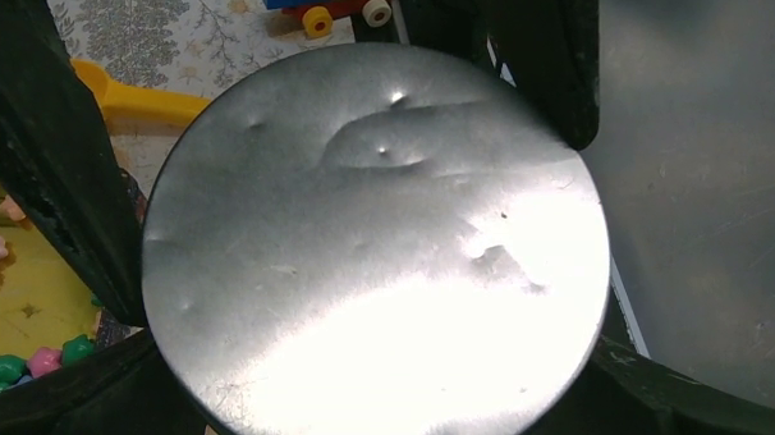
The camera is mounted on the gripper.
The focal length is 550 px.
Question: Estimate the real-world distance between the gold tray at <35, 311> and the silver lid at <377, 245>. Use cm. Reply in plain English.
Answer: The distance is about 40.3 centimetres.

Question: Estimate how far from the lens the silver lid is. Use cm. Reply in plain English.
Answer: Roughly 9.4 centimetres.

Question: Let's figure out how wide the silver lid is. Use cm. Reply in plain English.
Answer: 7.8 centimetres or so.

